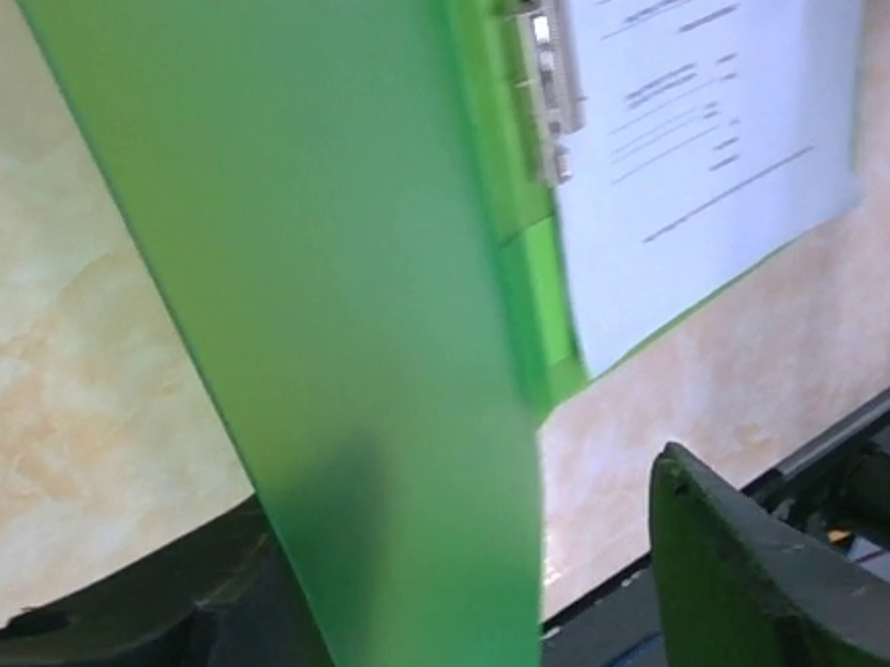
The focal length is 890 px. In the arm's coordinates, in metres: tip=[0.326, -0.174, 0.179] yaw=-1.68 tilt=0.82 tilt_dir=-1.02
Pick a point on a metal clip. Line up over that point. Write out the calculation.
Metal clip: at (541, 23)
Going straight down, the gripper lands at: (153, 252)
Offset right in the image ~ 0.149 m
Offset up in the image ~ 0.061 m
Image right, in the arm's axes = (cos(yaw), sin(yaw)) = (cos(-1.68), sin(-1.68)) = (-0.109, -0.994)
Image up, in the arm's axes = (-sin(yaw), cos(yaw)) = (0.994, -0.109)
Move = offset right * image right + offset up * image up = 0.149 * (-0.109, -0.994) + 0.061 * (0.994, -0.109) = (0.044, -0.155) m
New position = tip + move = (0.326, -0.174) + (0.044, -0.155) = (0.370, -0.329) m
Distance to move = sqrt(0.044**2 + (-0.155)**2) = 0.161 m
Lined up already (within 0.02 m)? 0.161 >= 0.02, so no
